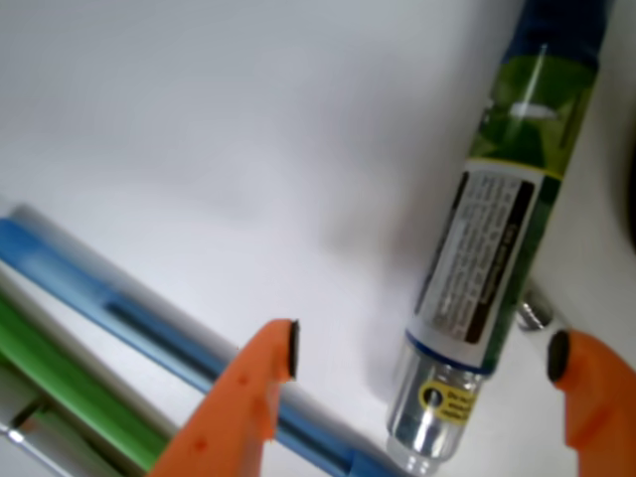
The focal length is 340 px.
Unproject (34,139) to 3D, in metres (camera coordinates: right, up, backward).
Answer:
(-0.067, 0.024, -0.076)

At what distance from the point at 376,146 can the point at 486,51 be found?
3.3cm

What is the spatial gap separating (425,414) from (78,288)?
0.281ft

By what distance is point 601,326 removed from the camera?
99mm

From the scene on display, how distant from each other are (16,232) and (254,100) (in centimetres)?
6.2

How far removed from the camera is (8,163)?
0.077 metres

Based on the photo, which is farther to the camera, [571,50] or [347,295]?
[347,295]

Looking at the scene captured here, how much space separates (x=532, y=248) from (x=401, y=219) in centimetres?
2.9

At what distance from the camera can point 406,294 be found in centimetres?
9.1

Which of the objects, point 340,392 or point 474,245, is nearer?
point 474,245

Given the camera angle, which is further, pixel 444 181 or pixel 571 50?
pixel 444 181

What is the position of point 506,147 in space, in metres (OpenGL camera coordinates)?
(0.036, 0.020, -0.069)

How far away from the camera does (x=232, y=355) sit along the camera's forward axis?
9.2 centimetres

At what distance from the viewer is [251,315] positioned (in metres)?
0.089

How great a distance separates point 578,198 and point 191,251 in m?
0.101

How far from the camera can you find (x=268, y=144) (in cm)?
8.1

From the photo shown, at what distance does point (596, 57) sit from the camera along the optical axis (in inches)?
2.64

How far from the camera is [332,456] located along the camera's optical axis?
96 millimetres

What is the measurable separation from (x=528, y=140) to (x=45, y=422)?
130 millimetres

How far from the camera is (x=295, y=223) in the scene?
0.279 feet

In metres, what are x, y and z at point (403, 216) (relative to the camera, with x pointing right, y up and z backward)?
(0.019, 0.007, -0.087)
